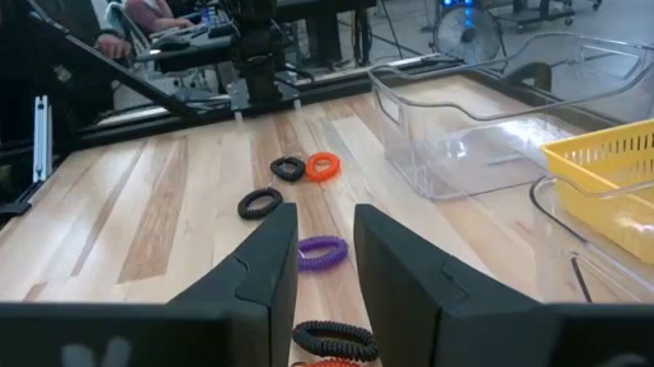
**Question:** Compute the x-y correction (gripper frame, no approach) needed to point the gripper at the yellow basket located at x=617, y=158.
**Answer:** right 28 cm; down 8 cm

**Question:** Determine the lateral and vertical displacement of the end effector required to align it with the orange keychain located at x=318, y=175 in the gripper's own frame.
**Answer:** right 2 cm; down 14 cm

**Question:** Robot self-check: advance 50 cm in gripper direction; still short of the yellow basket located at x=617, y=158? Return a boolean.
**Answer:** false

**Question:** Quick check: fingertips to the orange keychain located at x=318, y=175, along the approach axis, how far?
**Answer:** approximately 34 cm

